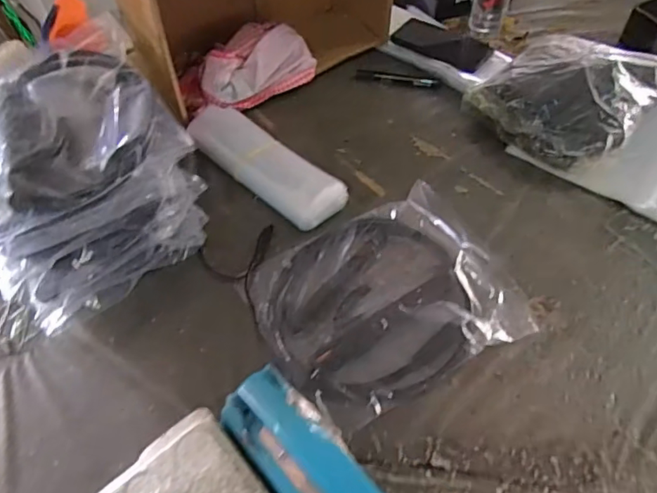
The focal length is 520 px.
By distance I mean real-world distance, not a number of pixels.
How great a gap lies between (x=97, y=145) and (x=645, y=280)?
26.83 inches

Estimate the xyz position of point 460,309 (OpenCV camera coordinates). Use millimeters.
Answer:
(153, 74, 625)

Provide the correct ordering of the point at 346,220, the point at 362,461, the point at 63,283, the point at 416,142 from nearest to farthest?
the point at 362,461 < the point at 63,283 < the point at 346,220 < the point at 416,142

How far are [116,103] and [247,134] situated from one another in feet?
0.697

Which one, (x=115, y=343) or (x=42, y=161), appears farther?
(x=115, y=343)

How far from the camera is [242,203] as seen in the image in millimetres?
753

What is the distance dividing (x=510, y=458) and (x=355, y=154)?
1.509 ft

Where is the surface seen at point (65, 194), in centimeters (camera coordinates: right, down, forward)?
(-29.2, -5.8, 55.9)

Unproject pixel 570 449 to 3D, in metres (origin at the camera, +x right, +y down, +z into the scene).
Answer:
(0.246, 0.207, 0.557)

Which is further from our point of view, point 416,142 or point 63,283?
point 416,142

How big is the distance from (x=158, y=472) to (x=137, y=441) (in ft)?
0.287

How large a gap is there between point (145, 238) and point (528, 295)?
1.546ft

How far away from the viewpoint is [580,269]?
0.685 metres

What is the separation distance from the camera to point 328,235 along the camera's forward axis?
70.1 centimetres

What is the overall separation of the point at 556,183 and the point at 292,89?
17.05 inches

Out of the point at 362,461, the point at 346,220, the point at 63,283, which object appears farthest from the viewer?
the point at 346,220

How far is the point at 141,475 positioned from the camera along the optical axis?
0.479 meters

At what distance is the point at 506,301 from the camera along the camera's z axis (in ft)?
2.126

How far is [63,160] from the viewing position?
576 mm

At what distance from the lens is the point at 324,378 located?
0.582 meters

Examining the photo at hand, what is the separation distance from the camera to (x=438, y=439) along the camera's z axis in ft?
1.828

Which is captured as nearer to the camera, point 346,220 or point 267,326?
point 267,326

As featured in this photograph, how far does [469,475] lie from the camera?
0.538 m
